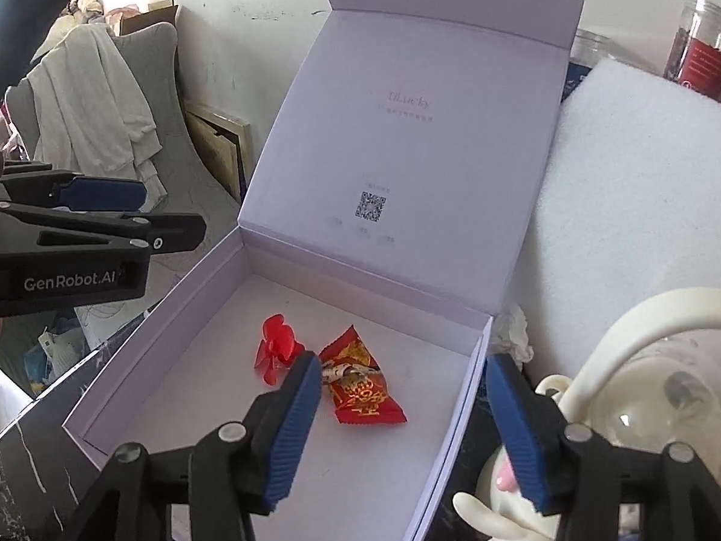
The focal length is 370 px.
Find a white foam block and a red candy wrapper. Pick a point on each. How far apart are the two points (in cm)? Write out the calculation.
White foam block: at (665, 190), depth ≈ 17.0 cm
Red candy wrapper: at (352, 376), depth ≈ 23.8 cm
Gap across the image ≈ 21.6 cm
Depth gap = 23.8 − 17.0 = 6.8 cm
Straight-line distance = √(gap across the image² + depth gap²) = √(21.6² + 6.8²) = 22.6 cm
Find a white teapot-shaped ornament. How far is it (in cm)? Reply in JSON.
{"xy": [672, 393], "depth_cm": 10.7}
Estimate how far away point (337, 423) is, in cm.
24.1
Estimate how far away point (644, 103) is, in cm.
18.7
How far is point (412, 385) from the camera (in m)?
0.268
